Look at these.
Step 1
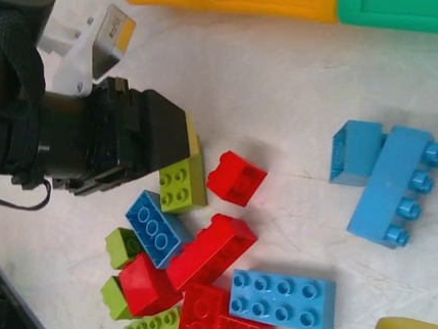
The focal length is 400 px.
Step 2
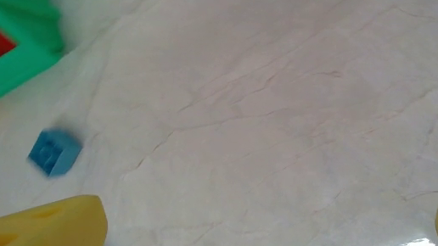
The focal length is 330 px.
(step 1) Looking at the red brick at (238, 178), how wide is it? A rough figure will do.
4 cm.
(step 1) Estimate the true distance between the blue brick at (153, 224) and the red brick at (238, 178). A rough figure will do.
9 cm.
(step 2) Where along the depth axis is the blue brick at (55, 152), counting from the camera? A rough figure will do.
30 cm.
